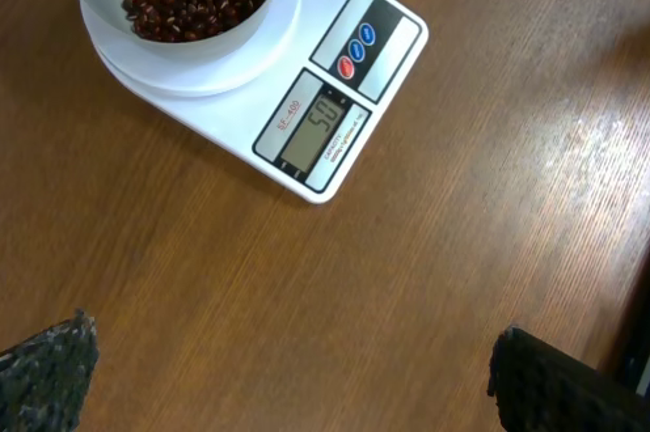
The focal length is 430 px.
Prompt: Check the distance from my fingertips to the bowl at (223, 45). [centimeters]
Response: 19 cm

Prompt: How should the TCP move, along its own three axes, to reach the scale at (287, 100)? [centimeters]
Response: 1 cm left, 1 cm up, 21 cm forward

